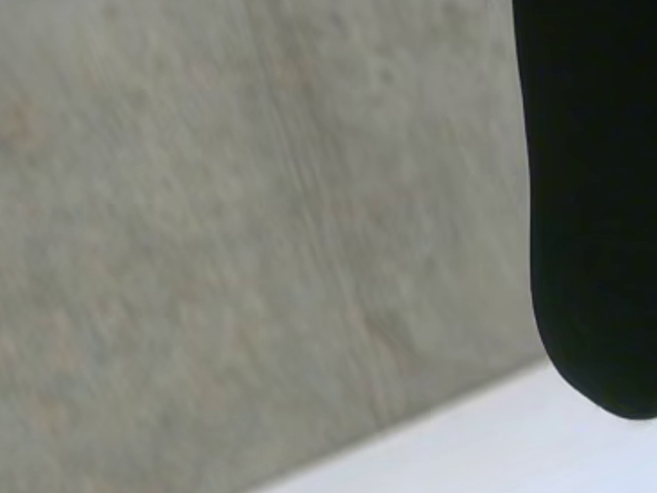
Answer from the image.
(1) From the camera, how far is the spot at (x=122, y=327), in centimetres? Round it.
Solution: 67 cm
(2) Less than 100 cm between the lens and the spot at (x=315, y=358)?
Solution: yes
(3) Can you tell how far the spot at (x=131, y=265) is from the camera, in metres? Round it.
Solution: 0.66 m
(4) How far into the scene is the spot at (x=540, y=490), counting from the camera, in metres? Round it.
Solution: 0.57 m
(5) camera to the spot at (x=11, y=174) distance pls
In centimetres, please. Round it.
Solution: 63 cm
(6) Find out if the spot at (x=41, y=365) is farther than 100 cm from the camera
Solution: no
